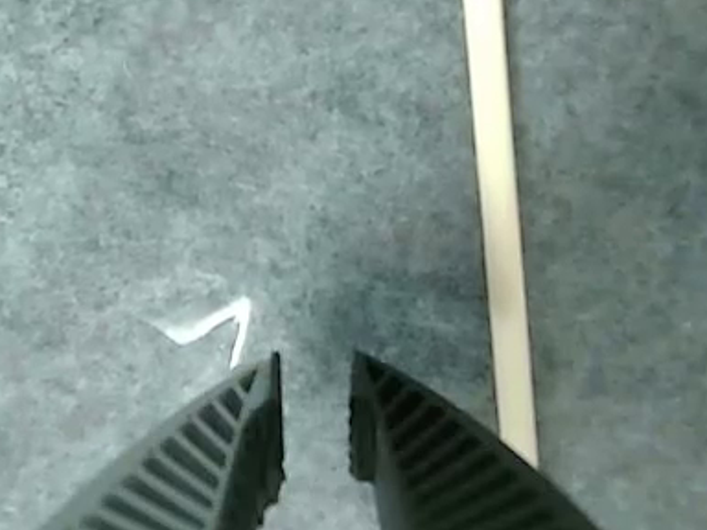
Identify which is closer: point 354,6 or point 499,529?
point 499,529

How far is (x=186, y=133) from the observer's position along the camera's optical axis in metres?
0.132

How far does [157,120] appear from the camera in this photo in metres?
0.132

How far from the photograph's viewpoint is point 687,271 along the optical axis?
0.438 ft

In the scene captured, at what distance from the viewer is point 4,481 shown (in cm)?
14.4

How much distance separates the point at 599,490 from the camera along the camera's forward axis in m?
0.141

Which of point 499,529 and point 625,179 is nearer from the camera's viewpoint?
point 499,529

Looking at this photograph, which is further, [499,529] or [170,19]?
[170,19]

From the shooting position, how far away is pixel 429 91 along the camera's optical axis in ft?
0.424

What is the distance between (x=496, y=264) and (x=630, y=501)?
48 mm

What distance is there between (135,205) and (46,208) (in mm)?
14

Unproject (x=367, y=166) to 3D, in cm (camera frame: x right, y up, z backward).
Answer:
(0.2, 1.6, -13.2)

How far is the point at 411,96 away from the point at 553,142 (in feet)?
0.077

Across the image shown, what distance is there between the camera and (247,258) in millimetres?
135

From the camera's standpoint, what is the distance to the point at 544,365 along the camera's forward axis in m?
0.137

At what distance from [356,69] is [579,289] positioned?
0.050 metres

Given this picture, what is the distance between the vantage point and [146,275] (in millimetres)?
136

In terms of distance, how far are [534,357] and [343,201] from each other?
0.133 ft

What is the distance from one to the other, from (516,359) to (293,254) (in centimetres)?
4.0

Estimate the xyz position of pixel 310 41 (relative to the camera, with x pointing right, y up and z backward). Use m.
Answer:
(-0.007, 0.035, -0.128)

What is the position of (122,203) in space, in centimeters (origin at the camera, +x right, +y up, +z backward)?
(-3.7, 1.0, -13.4)
